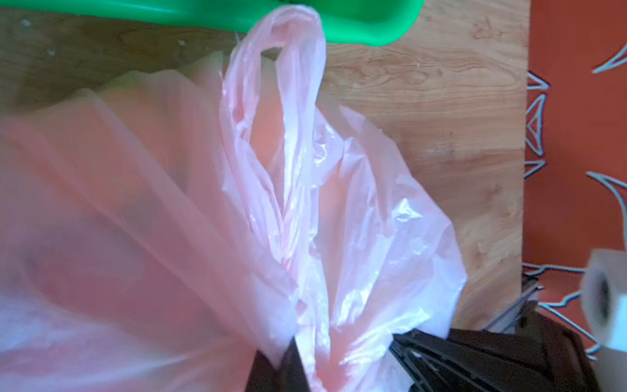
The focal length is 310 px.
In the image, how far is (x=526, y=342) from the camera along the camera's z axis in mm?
196

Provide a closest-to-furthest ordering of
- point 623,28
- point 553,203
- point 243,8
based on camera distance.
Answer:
point 243,8, point 623,28, point 553,203

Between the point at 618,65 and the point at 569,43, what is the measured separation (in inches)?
3.05

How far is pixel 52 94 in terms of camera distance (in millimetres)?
163

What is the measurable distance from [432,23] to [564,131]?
39.5 cm

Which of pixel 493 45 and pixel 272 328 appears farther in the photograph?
pixel 493 45

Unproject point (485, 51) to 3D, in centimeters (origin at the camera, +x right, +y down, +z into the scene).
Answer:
(24.6, -19.9, 47.3)

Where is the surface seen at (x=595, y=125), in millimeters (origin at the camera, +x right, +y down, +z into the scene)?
(477, -117, 588)

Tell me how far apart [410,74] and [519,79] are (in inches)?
11.51

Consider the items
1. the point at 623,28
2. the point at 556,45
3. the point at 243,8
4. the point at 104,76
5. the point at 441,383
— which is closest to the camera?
the point at 243,8

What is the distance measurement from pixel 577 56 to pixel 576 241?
31.1 centimetres

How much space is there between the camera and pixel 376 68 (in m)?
0.334

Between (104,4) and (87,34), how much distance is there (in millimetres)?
94

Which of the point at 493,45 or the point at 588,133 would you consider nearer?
the point at 493,45

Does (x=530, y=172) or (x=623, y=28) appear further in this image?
(x=530, y=172)

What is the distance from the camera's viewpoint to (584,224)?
626 mm

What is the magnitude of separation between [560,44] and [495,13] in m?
0.212

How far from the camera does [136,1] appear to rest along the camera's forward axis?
109mm

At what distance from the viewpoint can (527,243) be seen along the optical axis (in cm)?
69.9

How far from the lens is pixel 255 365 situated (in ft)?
0.262

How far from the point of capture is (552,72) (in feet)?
2.019

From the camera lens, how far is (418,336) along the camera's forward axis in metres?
0.194

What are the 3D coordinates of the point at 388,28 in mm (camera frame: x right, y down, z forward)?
(46, -100, 198)
